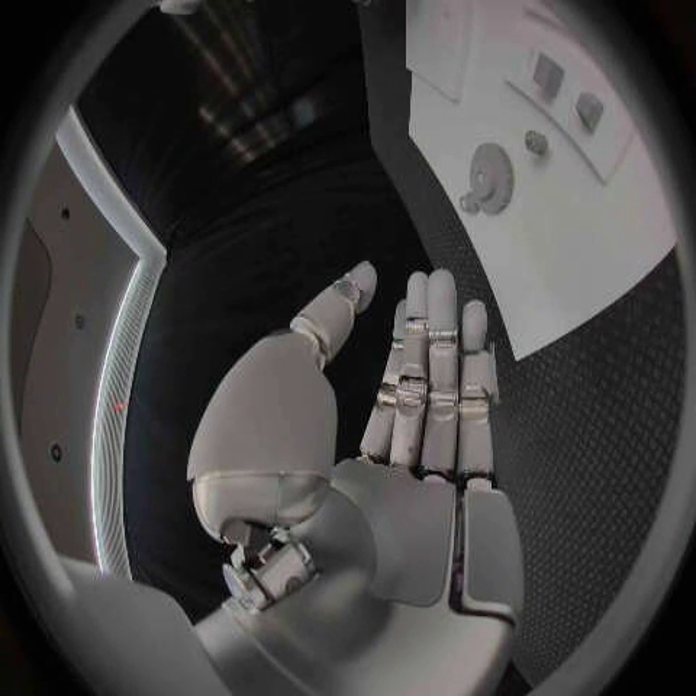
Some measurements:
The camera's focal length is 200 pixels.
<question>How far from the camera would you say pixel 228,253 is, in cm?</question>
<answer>Somewhere near 110.6 centimeters.</answer>
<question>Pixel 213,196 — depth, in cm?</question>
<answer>It's 123.7 centimeters away.</answer>
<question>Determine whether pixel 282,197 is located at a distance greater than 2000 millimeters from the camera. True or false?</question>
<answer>false</answer>
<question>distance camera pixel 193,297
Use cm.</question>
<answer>Looks like 103.6 centimeters.</answer>
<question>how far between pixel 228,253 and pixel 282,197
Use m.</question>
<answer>About 0.479 meters.</answer>
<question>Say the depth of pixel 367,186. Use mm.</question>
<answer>About 1110 millimeters from the camera.</answer>
